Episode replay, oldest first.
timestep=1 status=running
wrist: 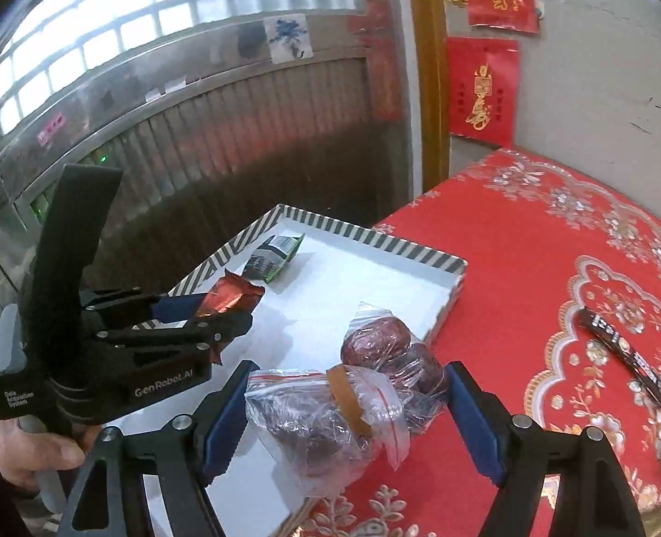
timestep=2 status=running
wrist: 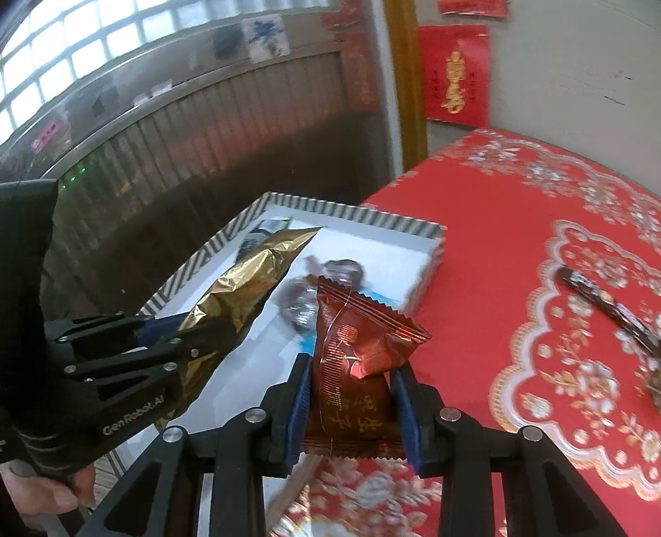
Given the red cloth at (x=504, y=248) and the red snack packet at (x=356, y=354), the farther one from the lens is the red cloth.
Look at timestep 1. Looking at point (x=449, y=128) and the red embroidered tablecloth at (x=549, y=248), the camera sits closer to the red embroidered tablecloth at (x=549, y=248).
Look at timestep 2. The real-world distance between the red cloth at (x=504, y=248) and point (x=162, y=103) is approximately 18 in.
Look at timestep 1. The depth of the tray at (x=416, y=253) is 9 in.
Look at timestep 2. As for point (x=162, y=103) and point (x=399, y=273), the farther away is point (x=162, y=103).
